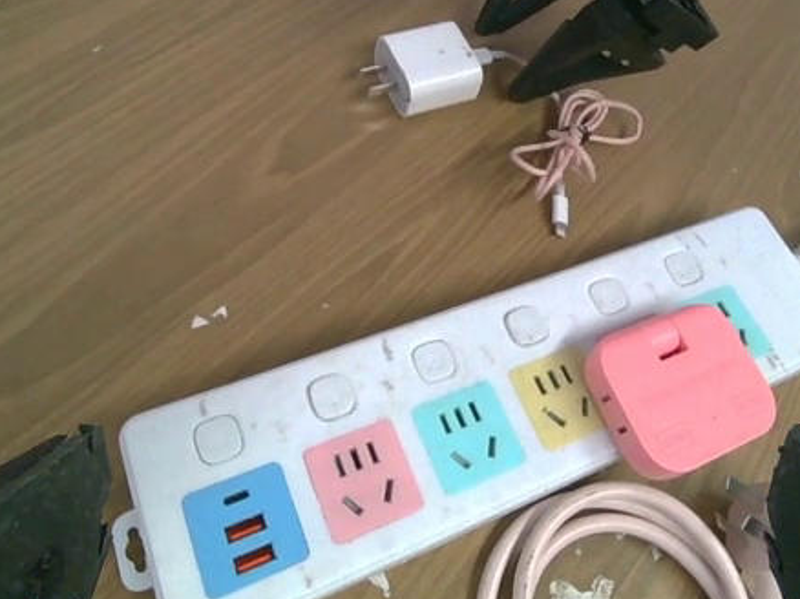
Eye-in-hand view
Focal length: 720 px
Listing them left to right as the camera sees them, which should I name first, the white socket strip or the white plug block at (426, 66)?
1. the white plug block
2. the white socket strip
2. the white socket strip
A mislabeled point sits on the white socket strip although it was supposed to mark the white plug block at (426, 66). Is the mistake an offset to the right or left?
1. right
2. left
2. left
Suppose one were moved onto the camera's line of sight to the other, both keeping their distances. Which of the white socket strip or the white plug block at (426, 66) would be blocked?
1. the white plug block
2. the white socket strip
1. the white plug block
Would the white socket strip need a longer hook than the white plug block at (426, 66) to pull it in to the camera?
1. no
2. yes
1. no
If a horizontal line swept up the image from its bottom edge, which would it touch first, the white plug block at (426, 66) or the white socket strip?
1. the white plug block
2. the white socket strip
2. the white socket strip
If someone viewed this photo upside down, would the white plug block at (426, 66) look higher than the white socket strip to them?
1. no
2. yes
1. no
